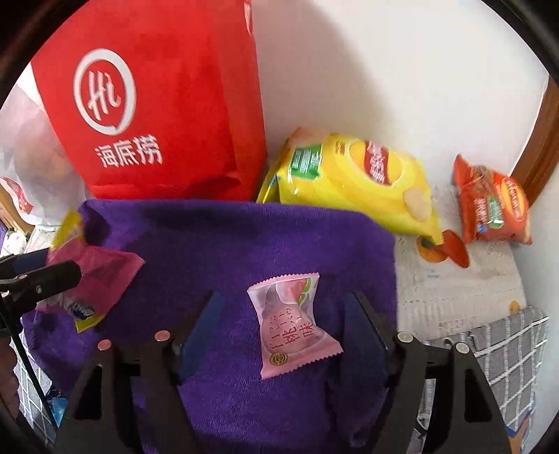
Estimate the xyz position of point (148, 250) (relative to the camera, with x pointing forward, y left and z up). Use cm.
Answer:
(18.4, 13.5, -1.3)

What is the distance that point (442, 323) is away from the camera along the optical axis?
5.53 inches

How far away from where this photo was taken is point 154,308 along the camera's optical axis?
15.3cm

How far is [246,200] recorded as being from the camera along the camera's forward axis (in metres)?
0.186

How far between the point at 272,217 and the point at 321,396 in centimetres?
14.0

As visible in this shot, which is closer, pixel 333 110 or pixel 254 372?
pixel 254 372

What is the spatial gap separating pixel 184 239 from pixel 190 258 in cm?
2.2

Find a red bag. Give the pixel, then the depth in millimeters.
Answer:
[154,115], 116 millimeters

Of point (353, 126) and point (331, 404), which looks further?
point (353, 126)

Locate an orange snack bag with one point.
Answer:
(493, 206)

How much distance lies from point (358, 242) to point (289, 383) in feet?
0.375

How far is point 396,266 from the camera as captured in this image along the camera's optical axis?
0.590ft

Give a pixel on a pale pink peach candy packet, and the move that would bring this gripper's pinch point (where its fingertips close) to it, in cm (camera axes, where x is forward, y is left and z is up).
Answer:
(293, 321), offset (0.2, -0.5, -1.8)

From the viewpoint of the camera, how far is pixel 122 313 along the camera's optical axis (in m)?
0.147

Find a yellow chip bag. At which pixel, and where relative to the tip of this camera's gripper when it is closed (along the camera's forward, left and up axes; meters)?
[356,182], offset (0.054, -0.065, 0.087)

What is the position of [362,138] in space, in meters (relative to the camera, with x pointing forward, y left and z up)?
(0.239, -0.100, 0.125)

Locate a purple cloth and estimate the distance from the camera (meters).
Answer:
(224, 244), 0.183 meters

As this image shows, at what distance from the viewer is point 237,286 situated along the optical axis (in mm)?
164

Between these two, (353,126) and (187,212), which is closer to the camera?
(187,212)

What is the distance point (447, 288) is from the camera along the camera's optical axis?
0.533 ft

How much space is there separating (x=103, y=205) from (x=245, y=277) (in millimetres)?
194

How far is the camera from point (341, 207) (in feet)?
0.587

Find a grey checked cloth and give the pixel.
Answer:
(503, 353)
